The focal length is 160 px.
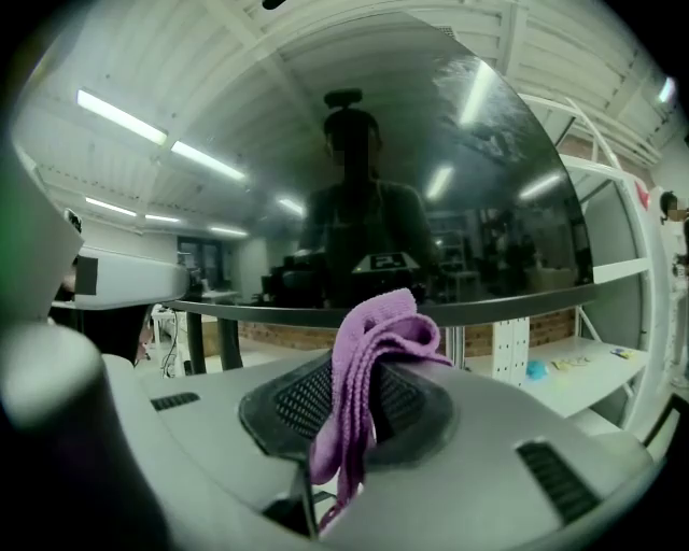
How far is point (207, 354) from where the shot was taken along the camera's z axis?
31.13 inches
